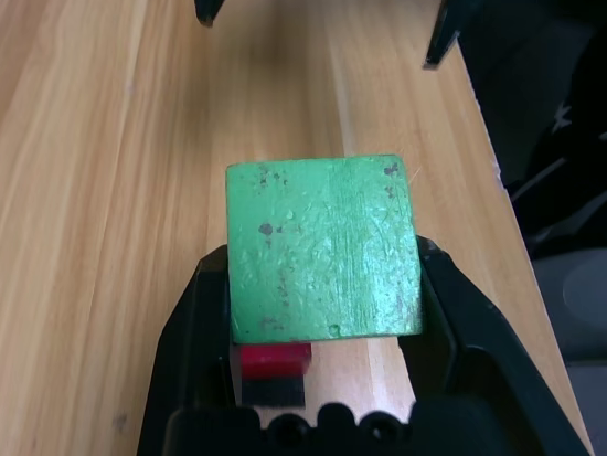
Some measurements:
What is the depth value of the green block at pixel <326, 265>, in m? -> 0.095 m
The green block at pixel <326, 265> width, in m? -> 0.041 m
